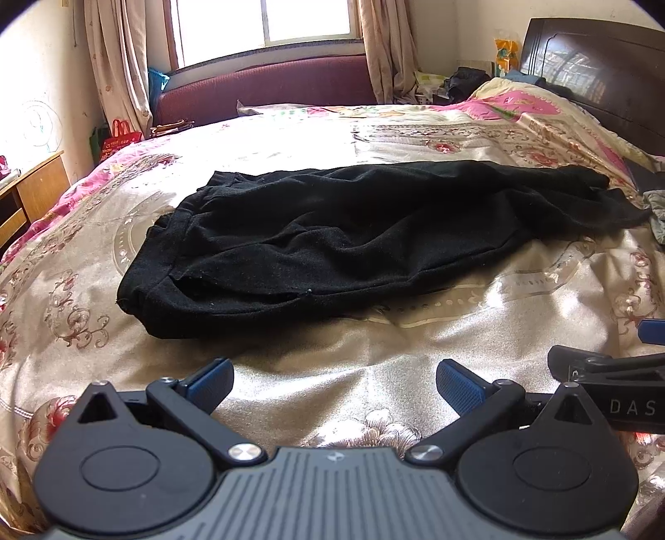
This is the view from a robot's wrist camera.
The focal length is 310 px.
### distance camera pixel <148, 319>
Around 189 mm

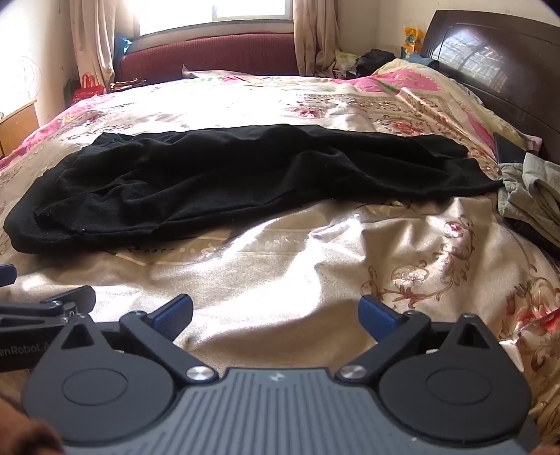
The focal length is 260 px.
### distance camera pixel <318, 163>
Around 315 mm

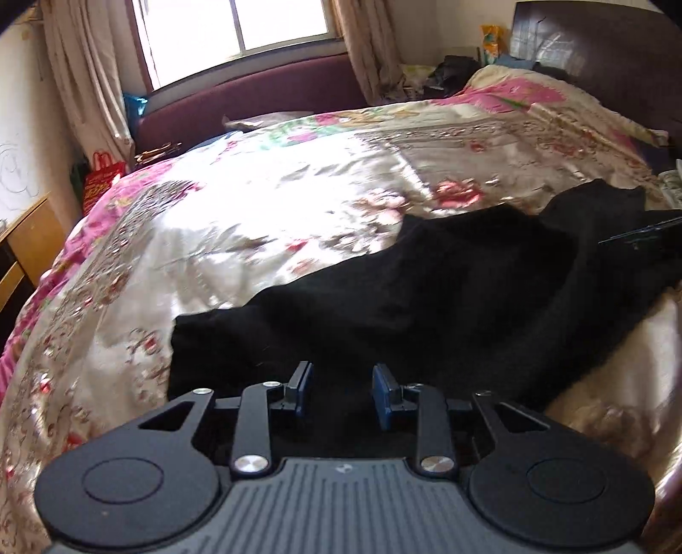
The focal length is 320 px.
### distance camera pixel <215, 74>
Around 1687 mm

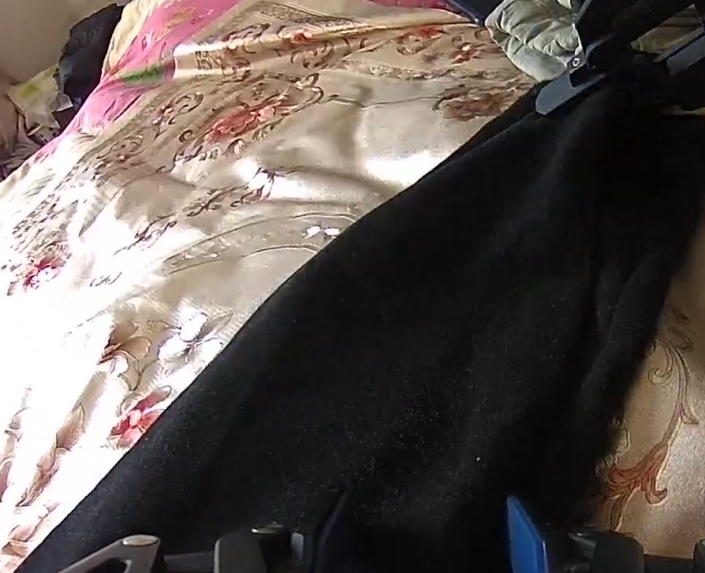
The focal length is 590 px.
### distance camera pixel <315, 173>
Around 439 mm

